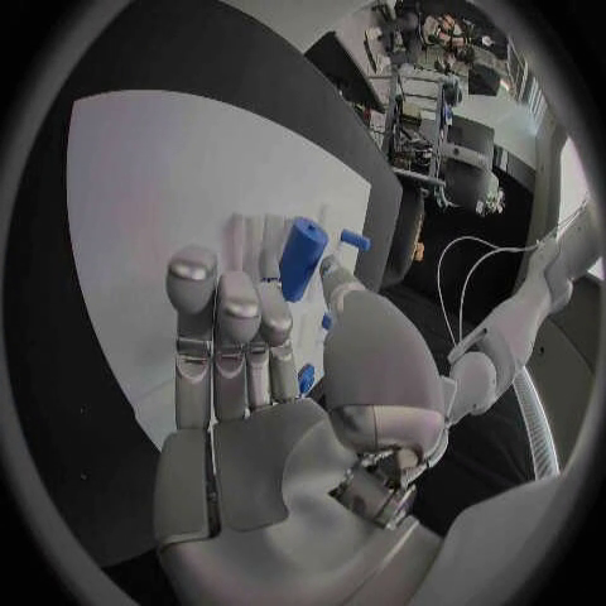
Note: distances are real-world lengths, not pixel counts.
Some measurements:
How far is pixel (288, 224) from pixel (224, 225)? No need to be exact.
approximately 0.07 m

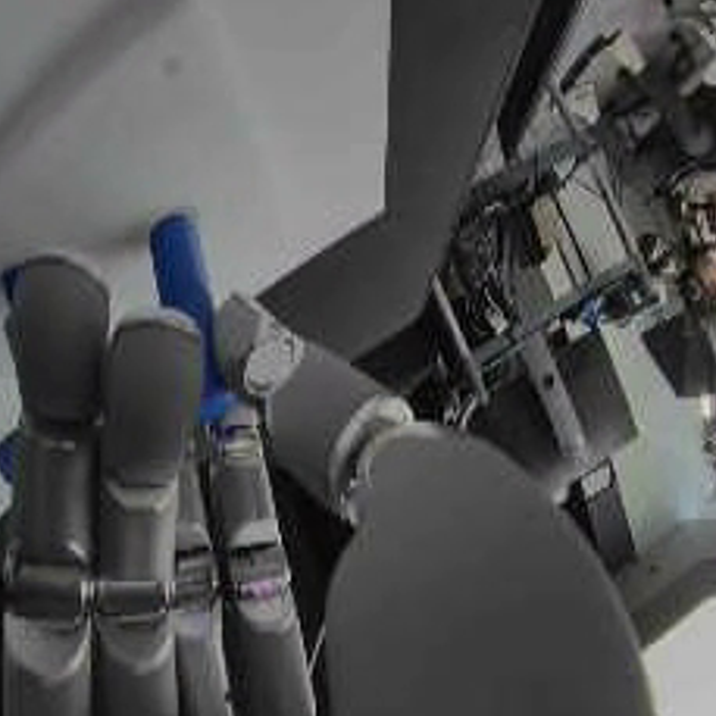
How far is pixel (683, 332) from the blue peg seen at (179, 264)? No need to be exact.
approximately 3.20 m

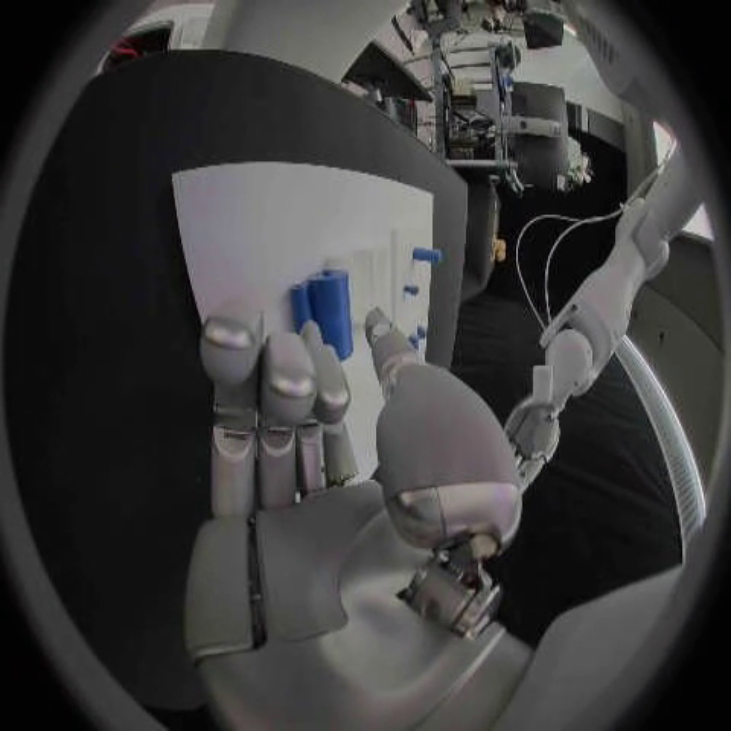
How far is pixel (478, 306) from the block seen at (325, 309)? No need to be exact.
approximately 2.65 m

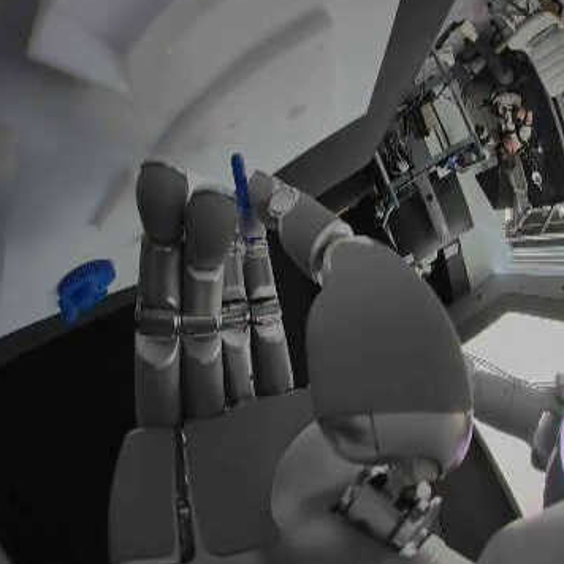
How far is pixel (453, 279) from pixel (111, 232)? No need to be exact.
approximately 4.13 m

